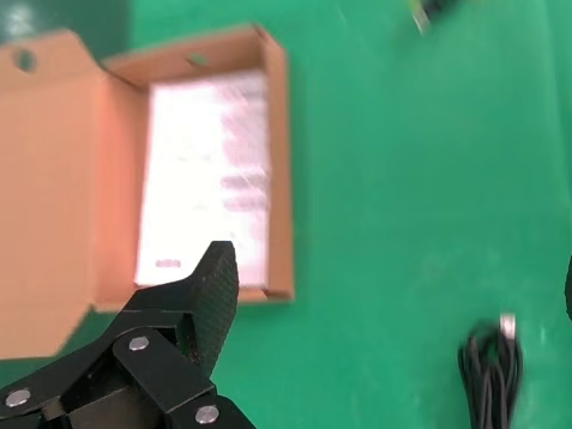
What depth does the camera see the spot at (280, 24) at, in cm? 50.7 cm
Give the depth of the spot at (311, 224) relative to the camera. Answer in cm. 45.7 cm
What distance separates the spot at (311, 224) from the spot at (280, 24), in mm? 198 mm
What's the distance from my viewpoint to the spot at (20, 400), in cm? 10.1 cm
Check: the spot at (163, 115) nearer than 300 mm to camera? no
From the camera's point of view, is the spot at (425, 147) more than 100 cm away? no
